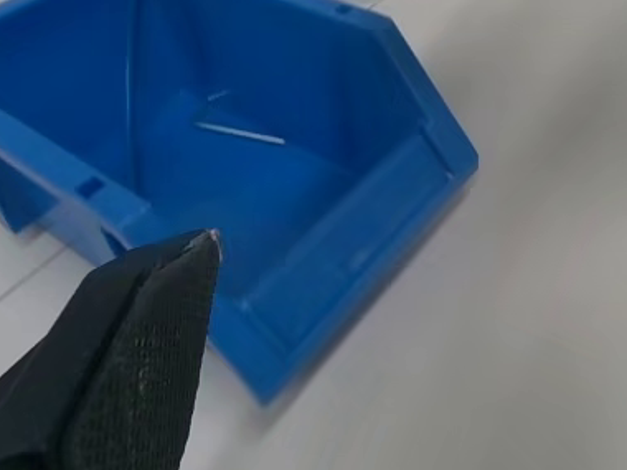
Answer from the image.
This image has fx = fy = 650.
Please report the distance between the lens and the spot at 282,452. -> 0.210 metres.
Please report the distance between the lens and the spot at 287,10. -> 0.254 metres.
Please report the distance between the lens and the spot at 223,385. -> 0.228 metres.
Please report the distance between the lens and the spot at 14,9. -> 0.261 metres.
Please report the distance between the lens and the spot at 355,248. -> 0.214 metres.
